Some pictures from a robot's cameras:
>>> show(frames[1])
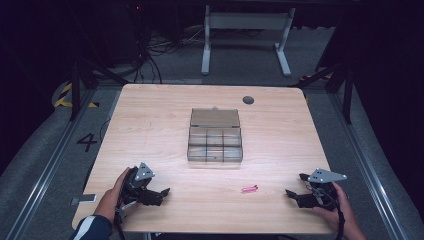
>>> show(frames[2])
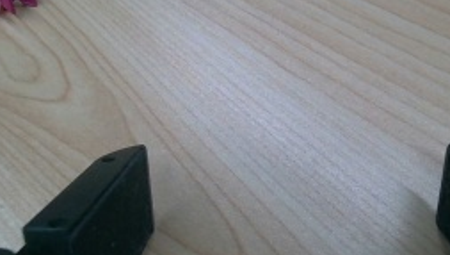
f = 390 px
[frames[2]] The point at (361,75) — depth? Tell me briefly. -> Roughly 12.9 centimetres.
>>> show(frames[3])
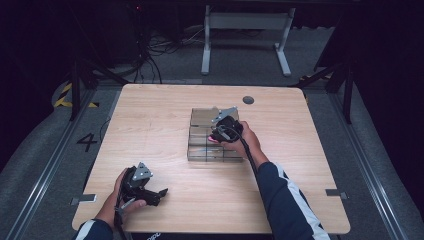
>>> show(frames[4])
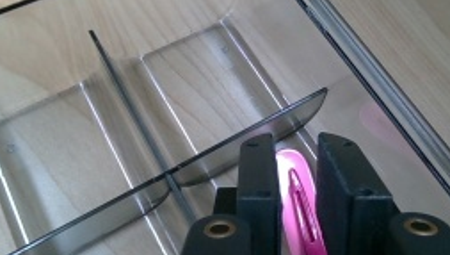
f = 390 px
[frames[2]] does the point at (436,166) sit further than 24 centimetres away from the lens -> no
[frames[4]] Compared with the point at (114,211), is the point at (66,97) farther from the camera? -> yes
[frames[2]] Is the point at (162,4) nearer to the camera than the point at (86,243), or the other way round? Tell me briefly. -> Closer: the point at (86,243)
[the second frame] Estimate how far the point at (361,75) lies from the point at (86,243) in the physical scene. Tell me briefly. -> Just about 10.1 centimetres.
